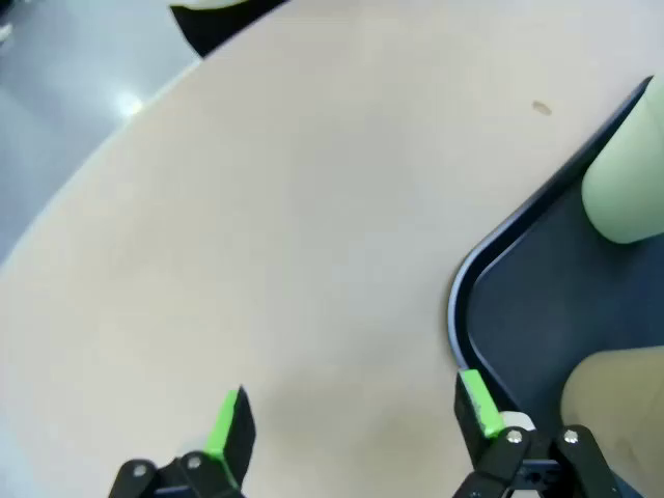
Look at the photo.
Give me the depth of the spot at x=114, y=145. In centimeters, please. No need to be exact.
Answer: 32
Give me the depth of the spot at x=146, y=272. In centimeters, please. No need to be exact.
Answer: 28
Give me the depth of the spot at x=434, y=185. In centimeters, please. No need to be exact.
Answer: 25
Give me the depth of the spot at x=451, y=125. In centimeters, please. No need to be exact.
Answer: 26
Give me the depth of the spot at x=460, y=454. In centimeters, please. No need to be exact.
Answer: 21
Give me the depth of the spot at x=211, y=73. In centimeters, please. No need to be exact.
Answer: 31
